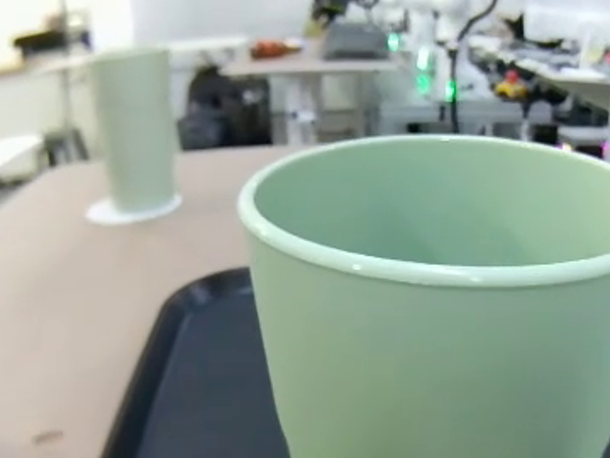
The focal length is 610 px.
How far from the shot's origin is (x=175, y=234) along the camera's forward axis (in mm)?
549

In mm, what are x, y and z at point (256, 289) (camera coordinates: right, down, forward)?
(-9, 10, 108)

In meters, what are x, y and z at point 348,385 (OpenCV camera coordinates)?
(0.006, 0.024, 0.094)

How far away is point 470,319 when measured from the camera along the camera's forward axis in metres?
0.08

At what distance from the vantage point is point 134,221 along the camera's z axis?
0.59 metres

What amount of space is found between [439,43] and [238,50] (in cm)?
146.7

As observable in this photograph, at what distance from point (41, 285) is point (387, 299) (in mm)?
453

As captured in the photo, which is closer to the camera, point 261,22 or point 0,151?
point 0,151

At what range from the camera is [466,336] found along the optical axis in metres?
0.08

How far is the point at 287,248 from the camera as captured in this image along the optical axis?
93mm

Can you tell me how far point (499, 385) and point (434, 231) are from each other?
0.264 feet

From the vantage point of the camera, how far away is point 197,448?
11.05 inches

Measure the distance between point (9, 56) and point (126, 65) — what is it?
447.1 cm

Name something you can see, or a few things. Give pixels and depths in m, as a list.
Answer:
- mint green cup (454, 402): 0.086 m

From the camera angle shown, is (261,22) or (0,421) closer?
(0,421)

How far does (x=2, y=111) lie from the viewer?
374.9cm

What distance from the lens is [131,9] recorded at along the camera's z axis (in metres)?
3.28

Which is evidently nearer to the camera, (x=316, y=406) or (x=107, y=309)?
(x=316, y=406)
